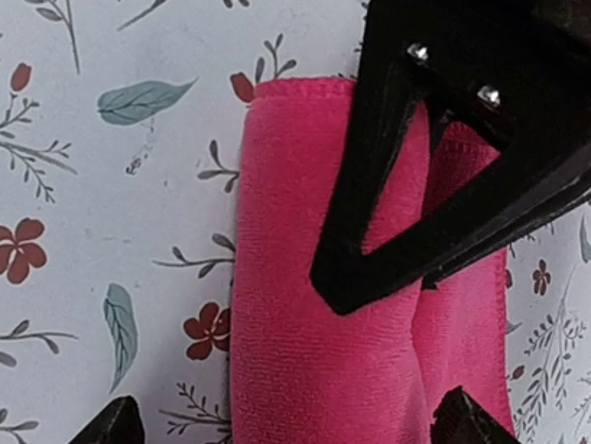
Estimate depth: the pink towel at column 309, row 360. [inches] Roughly is fine.
Answer: 5 inches
